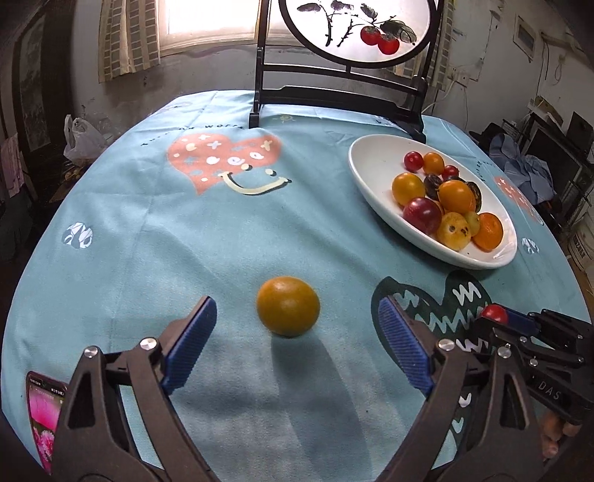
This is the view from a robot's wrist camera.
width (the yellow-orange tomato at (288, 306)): 0.038 meters.
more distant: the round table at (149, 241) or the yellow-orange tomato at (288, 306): The round table.
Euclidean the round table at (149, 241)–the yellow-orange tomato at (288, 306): 0.140 meters.
